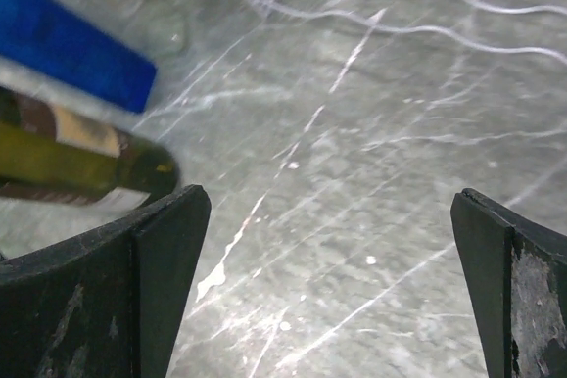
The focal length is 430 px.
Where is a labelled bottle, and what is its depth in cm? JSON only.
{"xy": [13, 147], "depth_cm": 26.5}
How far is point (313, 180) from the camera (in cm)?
39.2
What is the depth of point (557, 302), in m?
0.077
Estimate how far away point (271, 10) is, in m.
0.448
